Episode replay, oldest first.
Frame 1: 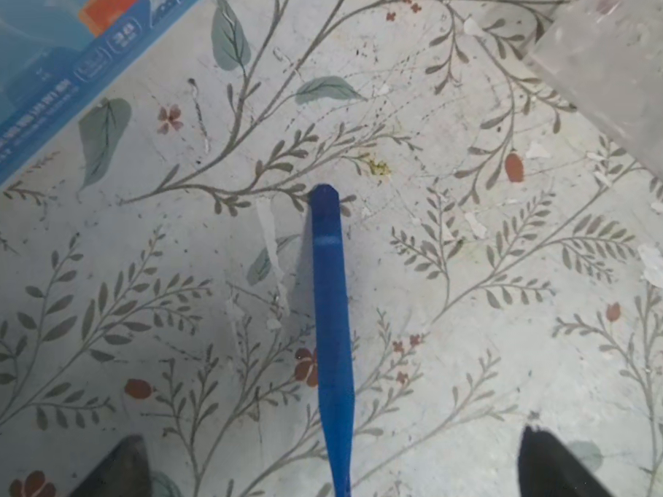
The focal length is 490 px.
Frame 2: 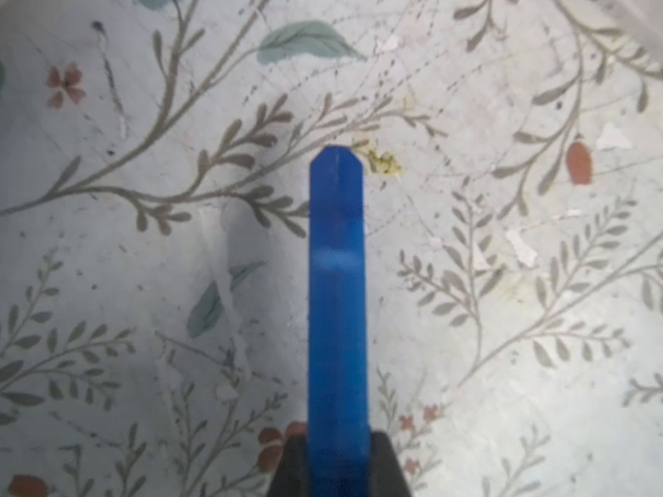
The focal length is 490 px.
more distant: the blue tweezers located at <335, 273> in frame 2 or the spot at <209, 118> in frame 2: the spot at <209, 118> in frame 2
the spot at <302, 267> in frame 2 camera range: 12.7 cm
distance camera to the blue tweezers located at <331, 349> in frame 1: 17.3 cm
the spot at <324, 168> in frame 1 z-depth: 18.6 cm
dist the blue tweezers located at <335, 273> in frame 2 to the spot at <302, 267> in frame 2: 3.6 cm
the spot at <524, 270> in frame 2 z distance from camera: 12.9 cm
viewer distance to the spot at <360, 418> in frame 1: 18.3 cm
